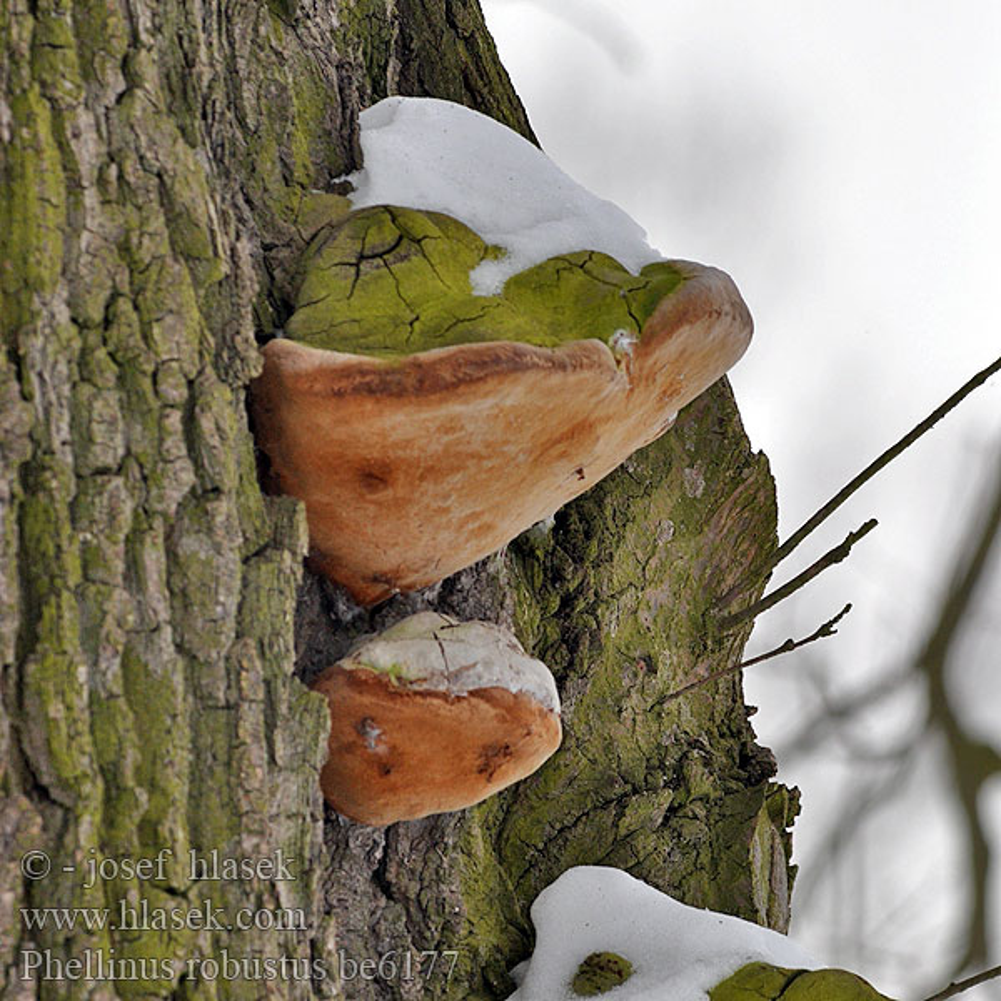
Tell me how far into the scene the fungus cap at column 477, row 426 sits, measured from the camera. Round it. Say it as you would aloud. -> Fifty-four centimetres.
